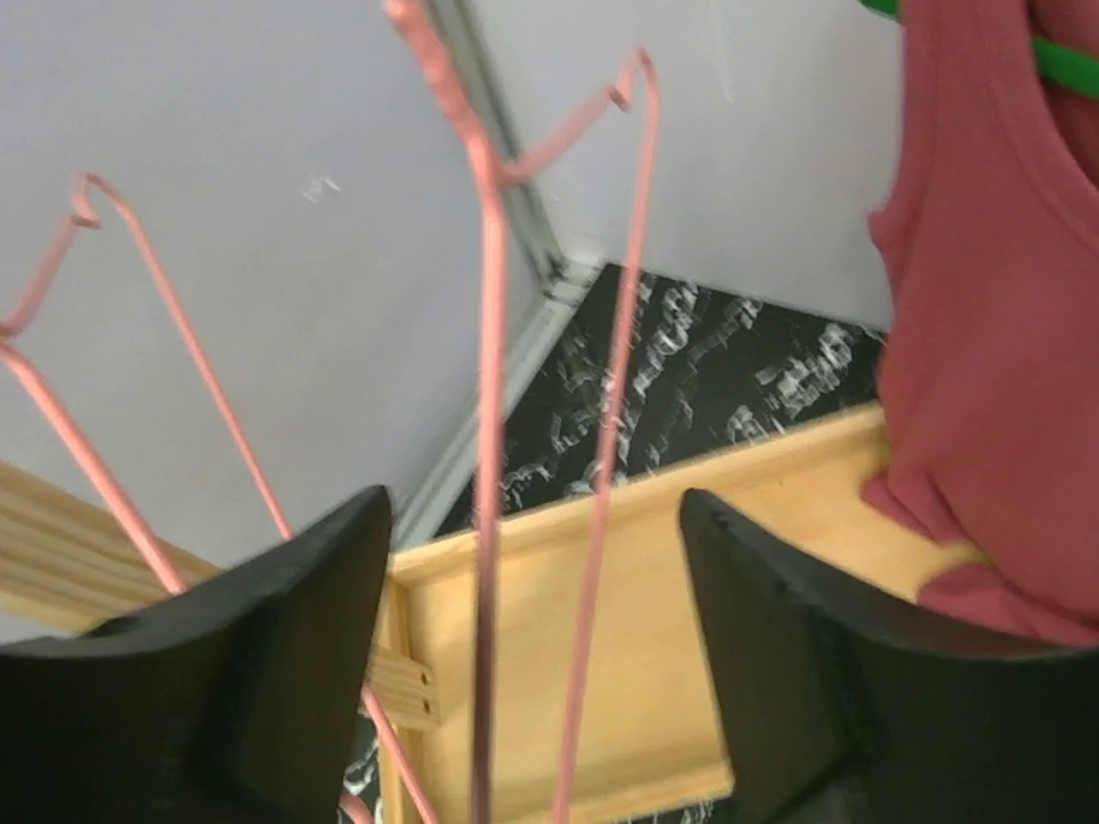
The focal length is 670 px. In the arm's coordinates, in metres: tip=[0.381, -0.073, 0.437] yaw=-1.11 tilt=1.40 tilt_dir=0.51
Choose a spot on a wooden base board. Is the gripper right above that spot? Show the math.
Wooden base board: at (649, 745)
Spot straight below the gripper: (669, 718)
Gap right in the image ≈ -0.016 m
Gap up in the image ≈ -0.019 m
Image right, in the arm's axes = (cos(yaw), sin(yaw)) = (cos(-1.11), sin(-1.11)) = (0.445, -0.896)
Image up, in the arm's axes = (-sin(yaw), cos(yaw)) = (0.896, 0.445)
Move = gap right × image right + gap up × image up = -0.016 × (0.445, -0.896) + (-0.019) × (0.896, 0.445) = (-0.024, 0.006) m
Target = tip + move = (0.381, -0.073) + (-0.024, 0.006) = (0.357, -0.067) m
Distance to move = √((-0.024)² + 0.006²) = 0.025 m
Lined up (within 0.02 m)? 0.025 ≥ 0.02, so no
